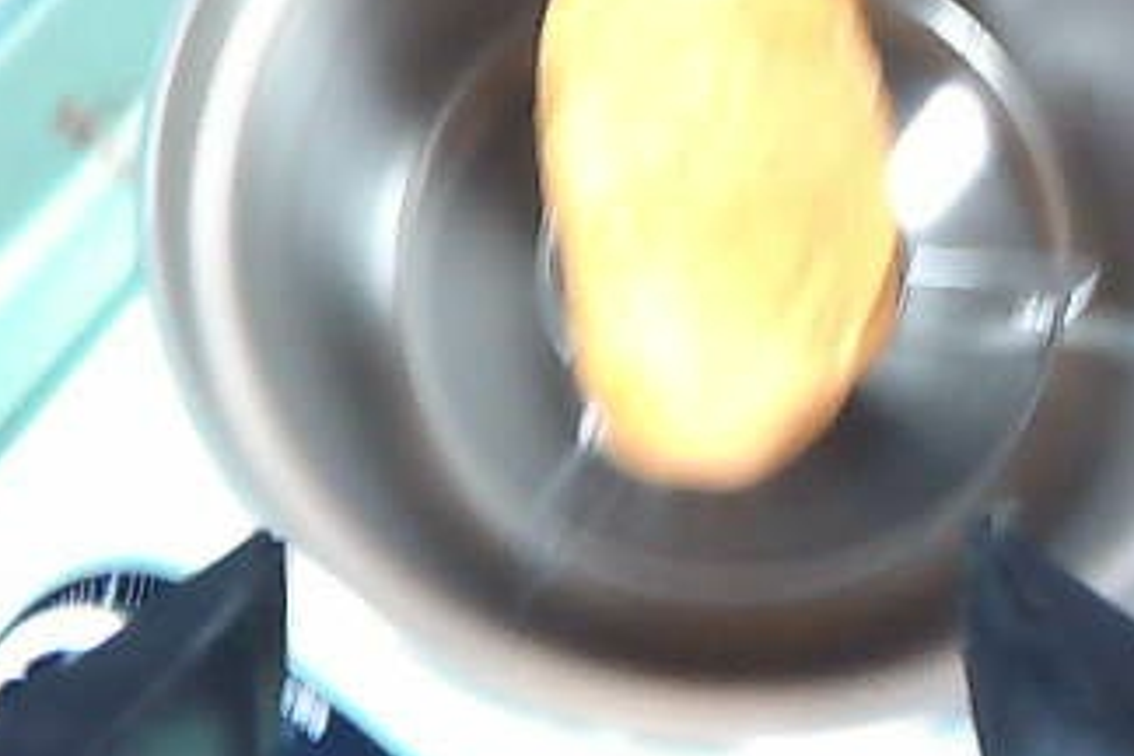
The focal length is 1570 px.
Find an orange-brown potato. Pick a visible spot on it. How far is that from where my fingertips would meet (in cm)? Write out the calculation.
Where the fingertips would meet: at (628, 580), depth ≈ 12.3 cm
Orange-brown potato: at (708, 92), depth ≈ 20.9 cm
Forward = object depth - fingertip depth = 20.9 - 12.3 = 8.6 cm
Right of the fingertips ≈ 1.1 cm
Down from the fingertips ≈ -4.4 cm
Total distance = √(forward² + right² + down²) = √(8.6² + 1.1² + (-4.4)²) = 9.7 cm
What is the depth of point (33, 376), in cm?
28.2
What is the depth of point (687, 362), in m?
0.203
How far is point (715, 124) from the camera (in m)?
0.208
